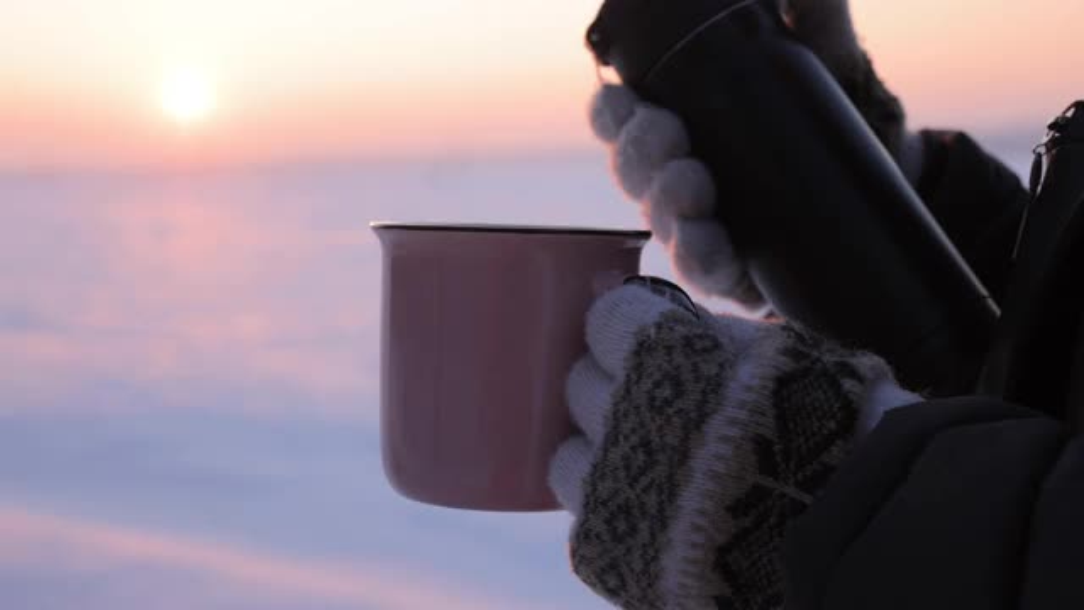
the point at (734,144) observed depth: 26.5 in.
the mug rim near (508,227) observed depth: 22.4 in.
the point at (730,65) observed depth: 26.4 in.
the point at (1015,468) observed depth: 18.4 in.
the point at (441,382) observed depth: 23.1 in.
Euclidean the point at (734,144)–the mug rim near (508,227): 5.4 in.
